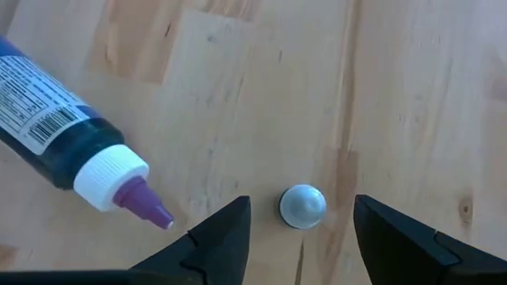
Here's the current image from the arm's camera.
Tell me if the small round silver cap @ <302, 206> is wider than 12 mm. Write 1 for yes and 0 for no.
1
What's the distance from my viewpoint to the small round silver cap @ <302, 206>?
approximately 141 mm
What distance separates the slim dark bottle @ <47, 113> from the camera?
approximately 117 mm
